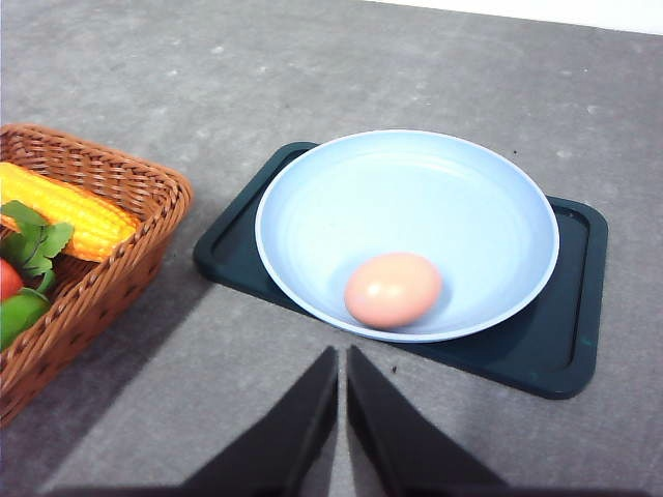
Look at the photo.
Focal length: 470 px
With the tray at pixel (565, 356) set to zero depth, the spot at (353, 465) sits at -0.168 m.
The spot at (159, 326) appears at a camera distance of 0.300 m.
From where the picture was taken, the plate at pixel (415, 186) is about 0.366 m away.
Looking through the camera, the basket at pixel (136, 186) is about 0.323 m away.
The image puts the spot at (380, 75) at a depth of 0.516 m.
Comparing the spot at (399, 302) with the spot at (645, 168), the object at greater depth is the spot at (645, 168).
